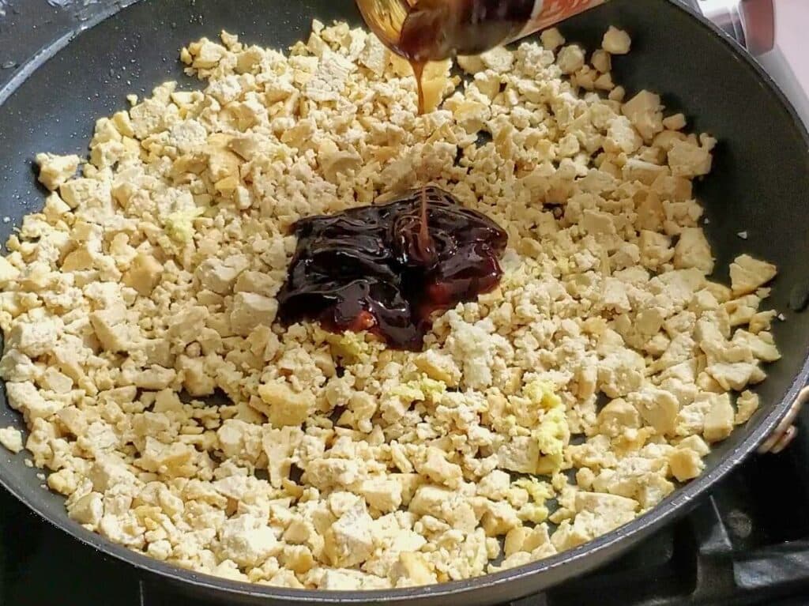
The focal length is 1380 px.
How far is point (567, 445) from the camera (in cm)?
44.4
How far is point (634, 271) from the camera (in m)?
0.479
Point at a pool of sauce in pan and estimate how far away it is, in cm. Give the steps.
Location: (391, 266)
Opposite edges: (279, 292), (507, 239)
Span in the image = sqrt((507 - 279)^2 + (292 - 239)^2) = 234 px
Actual span ≈ 8.1 cm
Depth = focal length * actual span / span in the image = 1380 * 8.1 / 234 = 47.8 cm
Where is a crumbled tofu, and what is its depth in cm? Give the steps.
Location: (750, 274)
Opposite edges: (731, 281), (774, 265)
Span in the image = sqrt((774 - 731)^2 + (281 - 265)^2) = 46 px
Actual span ≈ 1.6 cm
Depth = focal length * actual span / span in the image = 1380 * 1.6 / 46 = 48.0 cm
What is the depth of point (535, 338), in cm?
46.1
